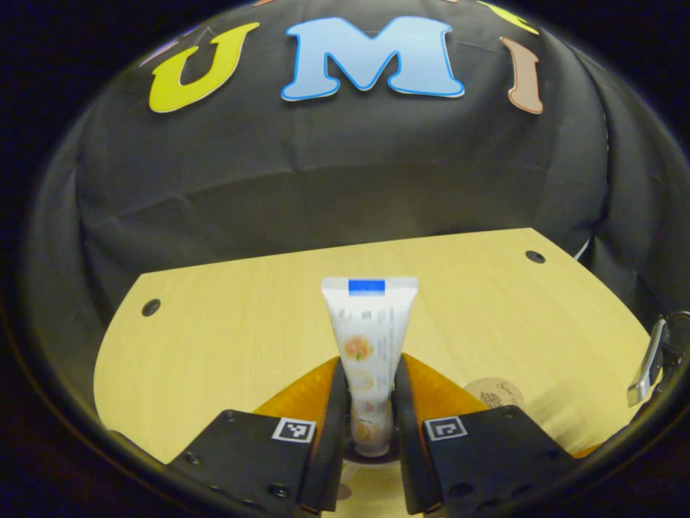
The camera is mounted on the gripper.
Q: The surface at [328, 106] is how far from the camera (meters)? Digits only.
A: 0.381
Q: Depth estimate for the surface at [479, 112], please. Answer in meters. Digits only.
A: 0.368
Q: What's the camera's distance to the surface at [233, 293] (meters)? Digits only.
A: 0.389
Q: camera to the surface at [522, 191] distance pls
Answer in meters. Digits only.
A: 0.494
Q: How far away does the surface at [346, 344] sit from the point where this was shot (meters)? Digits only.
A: 0.091
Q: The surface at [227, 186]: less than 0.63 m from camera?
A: Yes
